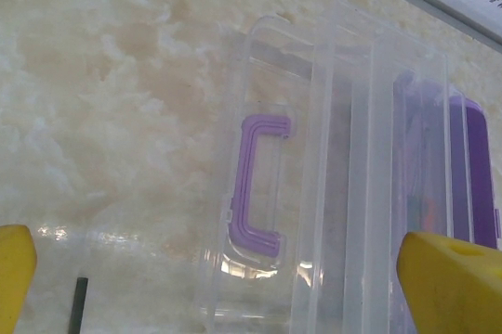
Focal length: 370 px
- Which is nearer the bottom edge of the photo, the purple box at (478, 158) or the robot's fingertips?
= the robot's fingertips
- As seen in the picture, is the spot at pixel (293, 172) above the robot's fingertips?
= yes
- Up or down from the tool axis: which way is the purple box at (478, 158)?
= down
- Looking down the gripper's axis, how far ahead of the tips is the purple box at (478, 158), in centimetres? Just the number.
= 28.1
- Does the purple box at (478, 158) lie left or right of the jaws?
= right
